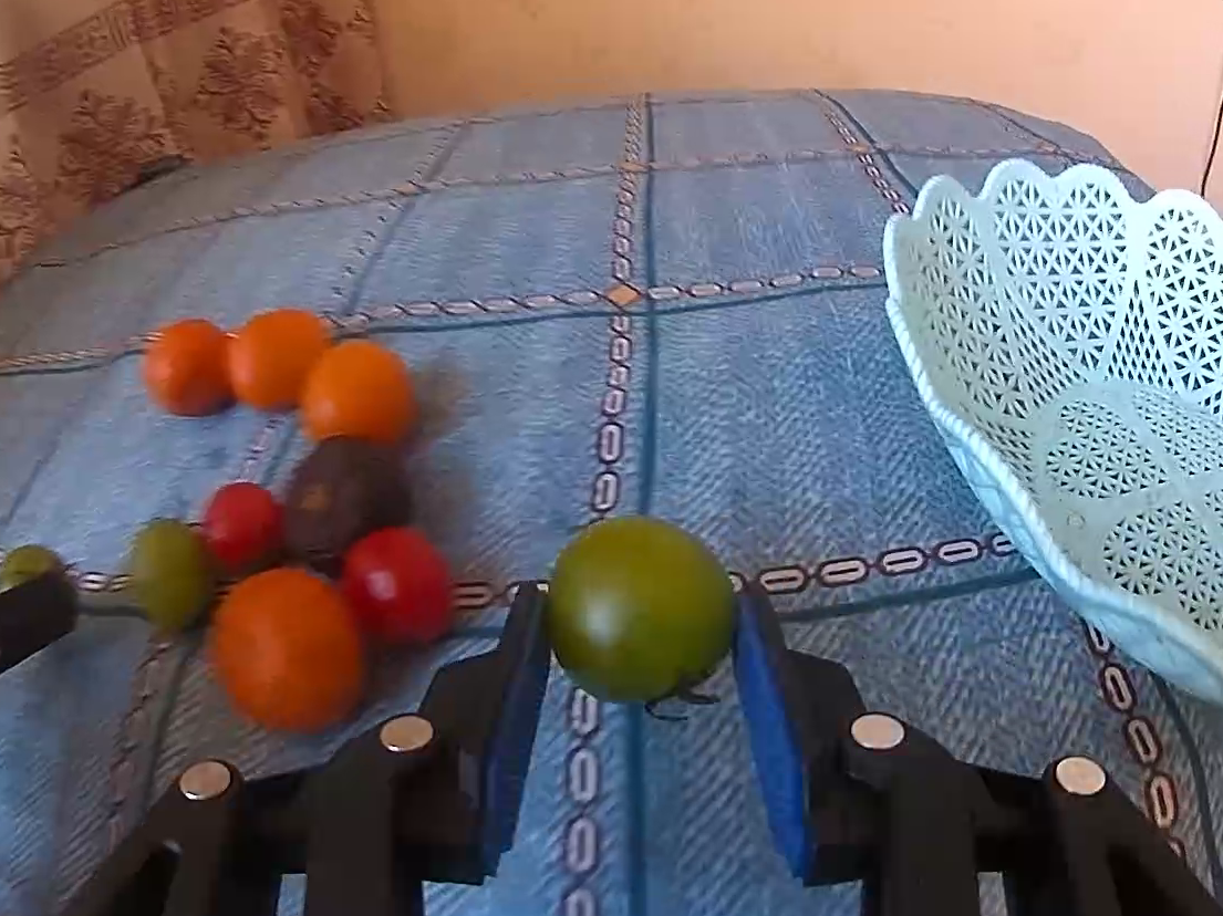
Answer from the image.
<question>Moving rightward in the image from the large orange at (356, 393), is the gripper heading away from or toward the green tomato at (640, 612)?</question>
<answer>Toward</answer>
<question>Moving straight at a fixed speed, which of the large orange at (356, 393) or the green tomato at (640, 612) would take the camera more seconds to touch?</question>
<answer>The large orange</answer>
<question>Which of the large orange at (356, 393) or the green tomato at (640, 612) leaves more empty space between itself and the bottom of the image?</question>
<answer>The large orange</answer>
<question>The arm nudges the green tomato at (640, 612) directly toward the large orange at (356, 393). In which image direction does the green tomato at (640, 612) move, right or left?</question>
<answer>Left</answer>
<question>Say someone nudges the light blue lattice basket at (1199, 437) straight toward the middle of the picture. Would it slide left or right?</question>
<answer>Left</answer>
